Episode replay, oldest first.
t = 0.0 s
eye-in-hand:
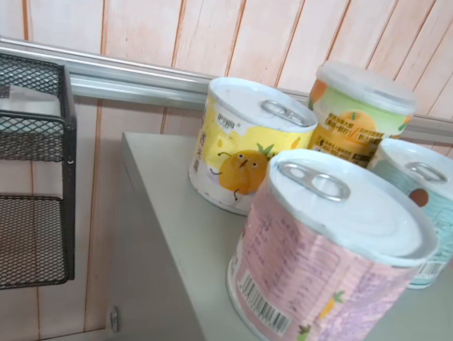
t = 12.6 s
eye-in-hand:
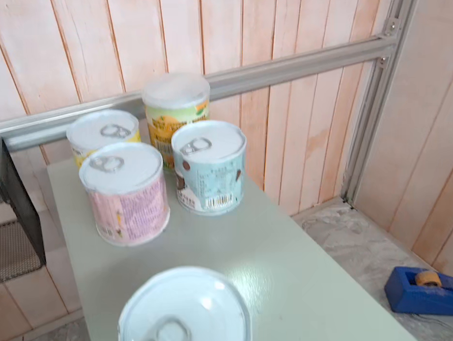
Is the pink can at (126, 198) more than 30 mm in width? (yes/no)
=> Yes.
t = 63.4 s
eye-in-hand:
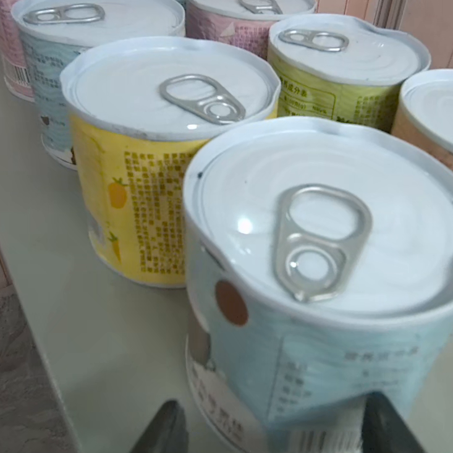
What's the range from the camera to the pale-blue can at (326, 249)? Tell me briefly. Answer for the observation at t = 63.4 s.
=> The depth of the pale-blue can at (326, 249) is 89 mm.
